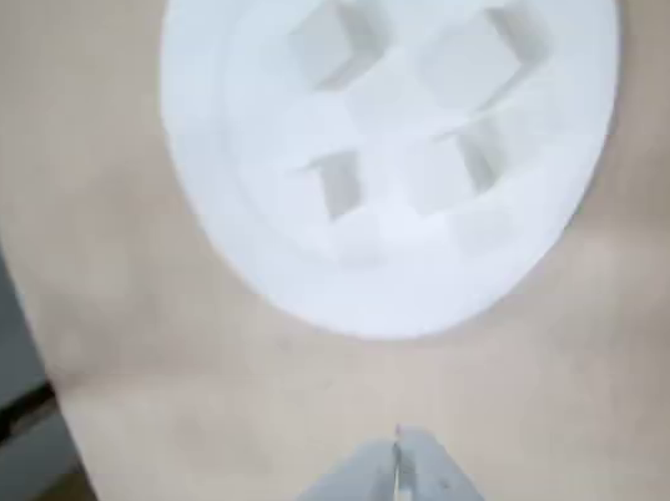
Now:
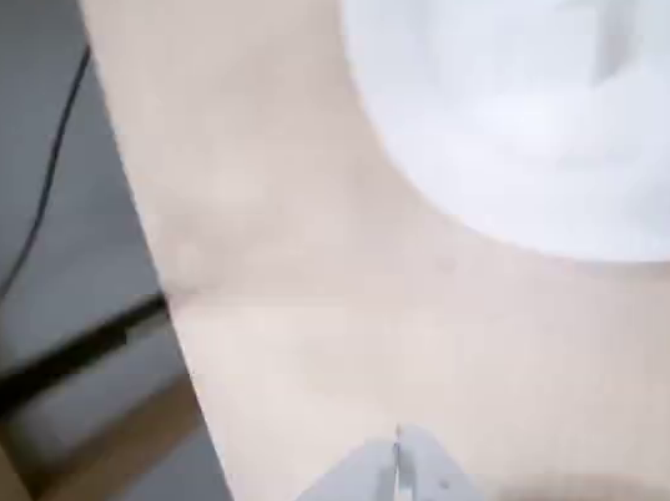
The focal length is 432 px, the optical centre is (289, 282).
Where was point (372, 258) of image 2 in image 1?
[225, 341]
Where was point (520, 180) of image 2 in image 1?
[311, 281]
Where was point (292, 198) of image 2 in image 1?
[156, 291]
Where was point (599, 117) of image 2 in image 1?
[350, 238]
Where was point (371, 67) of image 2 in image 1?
[197, 193]
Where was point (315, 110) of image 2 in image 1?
[165, 219]
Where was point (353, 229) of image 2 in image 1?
[208, 317]
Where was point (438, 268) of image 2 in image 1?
[275, 348]
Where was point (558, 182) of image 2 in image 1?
[335, 283]
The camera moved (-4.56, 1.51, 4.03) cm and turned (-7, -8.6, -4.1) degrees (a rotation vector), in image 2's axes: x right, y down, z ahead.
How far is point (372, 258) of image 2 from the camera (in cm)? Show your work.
Same point in image 1: (225, 341)
Lens distortion: small
With the camera's turn undone = (225, 341) rotated by (7, 8.6, 4.1) degrees = (289, 285)
Parallax in x = 289 − 372 = -83 px
Pixels from centre = 289 − 289 = 0 px
Depth = (focal length × move right − pixels from centre × move ahead) / parallax = (432 × (-4.56) − 0 × 4.03) / (-83) = (-1969.92 − 0) / (-83) = -1969.92 / (-83) = 23.7 cm
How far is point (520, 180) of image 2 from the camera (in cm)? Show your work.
Same point in image 1: (311, 281)
Lens distortion: small
With the camera's turn undone = (311, 281) rotated by (7, 8.6, 4.1) degrees = (379, 231)
Parallax in x = 379 − 520 = -141 px
Pixels from centre = 379 − 289 = 90 px
Depth = (focal length × move right − pixels from centre × move ahead) / parallax = (432 × (-4.56) − 90 × 4.03) / (-141) = (-1969.92 − 362.7) / (-141) = -2332.62 / (-141) = 16.5 cm
